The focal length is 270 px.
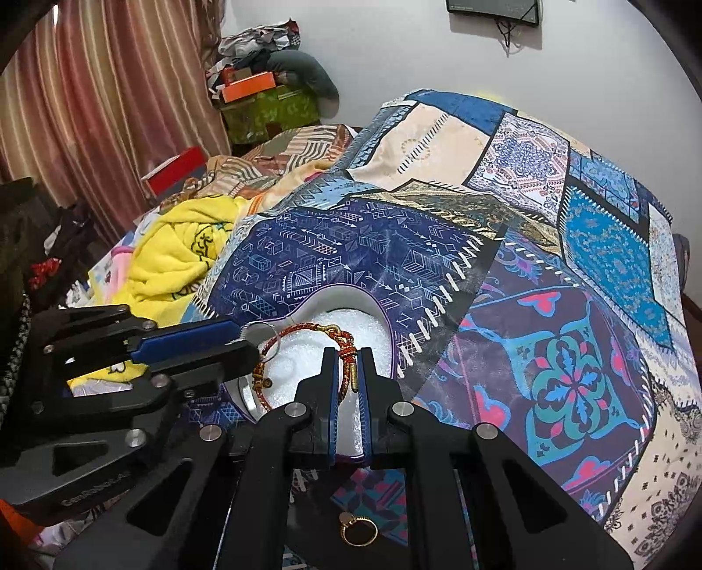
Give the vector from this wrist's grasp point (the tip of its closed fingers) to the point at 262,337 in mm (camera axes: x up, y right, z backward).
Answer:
(8, -49, -27)

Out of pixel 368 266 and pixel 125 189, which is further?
pixel 125 189

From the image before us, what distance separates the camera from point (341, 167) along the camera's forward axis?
433mm

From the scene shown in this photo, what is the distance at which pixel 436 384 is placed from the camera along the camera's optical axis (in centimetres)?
14.9

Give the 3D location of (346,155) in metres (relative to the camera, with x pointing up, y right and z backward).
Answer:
(0.240, 0.007, -0.444)

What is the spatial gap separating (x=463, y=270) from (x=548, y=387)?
0.100 meters

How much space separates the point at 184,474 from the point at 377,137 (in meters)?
0.509

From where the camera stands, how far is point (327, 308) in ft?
0.555

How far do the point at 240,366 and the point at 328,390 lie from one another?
4.8cm

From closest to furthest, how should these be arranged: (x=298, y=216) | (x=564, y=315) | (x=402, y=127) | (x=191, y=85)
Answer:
(x=564, y=315)
(x=298, y=216)
(x=402, y=127)
(x=191, y=85)

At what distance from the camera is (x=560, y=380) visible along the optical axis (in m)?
0.120

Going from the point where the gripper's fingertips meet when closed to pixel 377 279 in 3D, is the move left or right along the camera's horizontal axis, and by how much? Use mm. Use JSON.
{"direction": "right", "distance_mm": 23}

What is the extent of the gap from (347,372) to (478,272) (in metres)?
0.115

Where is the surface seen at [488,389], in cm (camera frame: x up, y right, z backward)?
(-5.9, 8.6, -13.6)

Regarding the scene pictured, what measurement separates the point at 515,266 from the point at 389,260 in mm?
97

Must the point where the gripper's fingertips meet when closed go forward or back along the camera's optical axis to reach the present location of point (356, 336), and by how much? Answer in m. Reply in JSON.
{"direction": "forward", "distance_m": 0.026}

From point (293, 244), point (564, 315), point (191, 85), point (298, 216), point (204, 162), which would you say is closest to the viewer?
point (564, 315)

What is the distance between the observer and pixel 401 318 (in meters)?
0.177

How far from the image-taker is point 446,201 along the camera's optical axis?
303 millimetres

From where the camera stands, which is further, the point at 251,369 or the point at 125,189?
the point at 125,189

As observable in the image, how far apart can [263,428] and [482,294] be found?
0.516 feet

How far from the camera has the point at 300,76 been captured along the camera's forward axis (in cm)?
113.8

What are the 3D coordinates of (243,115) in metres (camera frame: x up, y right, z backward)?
(0.987, -0.562, -1.231)

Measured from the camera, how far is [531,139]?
399mm

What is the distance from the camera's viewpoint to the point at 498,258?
0.178 meters

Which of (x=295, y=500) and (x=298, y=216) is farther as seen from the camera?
(x=298, y=216)

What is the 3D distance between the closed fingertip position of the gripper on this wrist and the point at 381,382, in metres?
0.037
